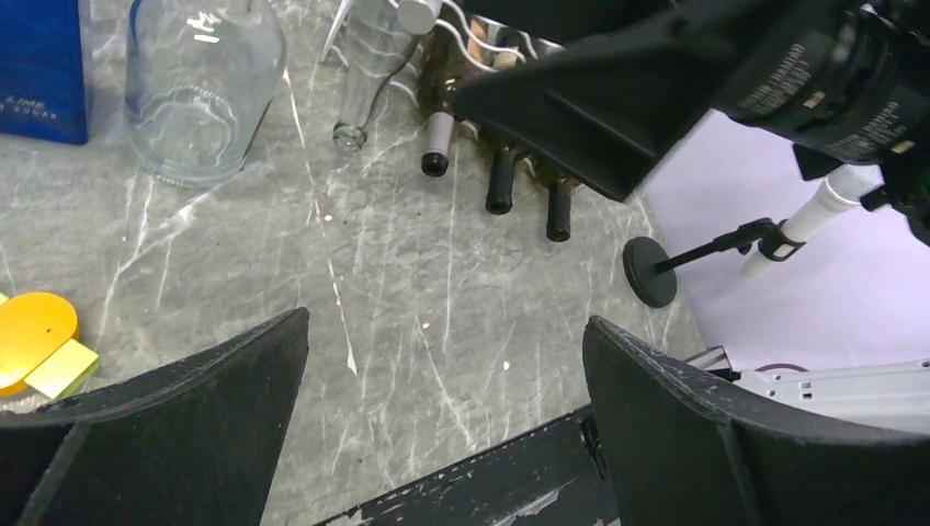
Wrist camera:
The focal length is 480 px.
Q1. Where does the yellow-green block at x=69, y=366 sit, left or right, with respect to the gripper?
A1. left

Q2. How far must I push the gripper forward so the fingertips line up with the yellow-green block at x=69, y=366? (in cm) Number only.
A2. 5.0

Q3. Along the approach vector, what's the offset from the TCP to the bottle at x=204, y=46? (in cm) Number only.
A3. 20.1

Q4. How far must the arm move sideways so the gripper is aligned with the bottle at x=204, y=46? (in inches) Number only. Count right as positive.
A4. -6.0

